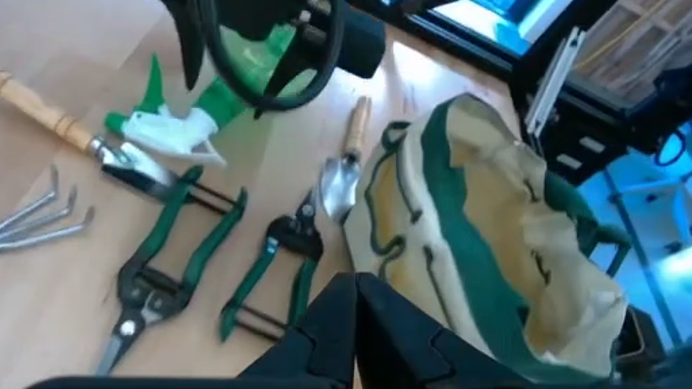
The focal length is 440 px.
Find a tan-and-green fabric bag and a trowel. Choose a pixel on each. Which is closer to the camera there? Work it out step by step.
Tan-and-green fabric bag: at (458, 232), depth ~ 24.2 cm
Trowel: at (341, 170), depth ~ 40.7 cm
Comparison: 24.2 < 40.7
Answer: tan-and-green fabric bag
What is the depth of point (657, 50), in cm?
309.5
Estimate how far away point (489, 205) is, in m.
0.326
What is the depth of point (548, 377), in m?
0.205
